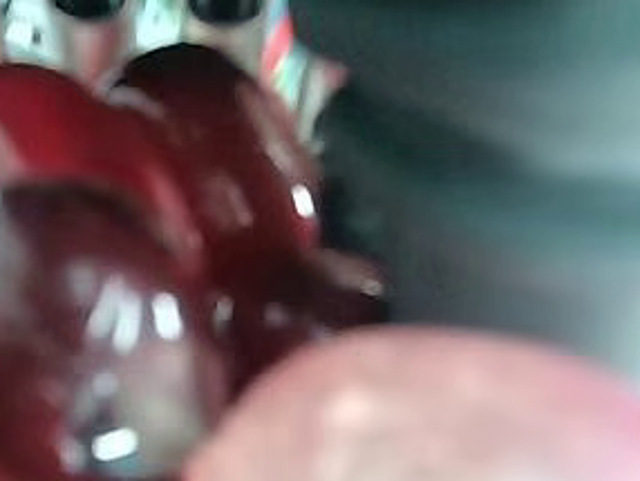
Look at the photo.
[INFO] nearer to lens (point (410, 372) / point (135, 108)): point (410, 372)
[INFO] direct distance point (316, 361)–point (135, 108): 4.8 centimeters
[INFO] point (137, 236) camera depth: 8.2 centimeters
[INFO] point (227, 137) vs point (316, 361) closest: point (316, 361)
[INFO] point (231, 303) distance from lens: 9.2 centimeters
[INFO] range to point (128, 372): 7.6 centimeters
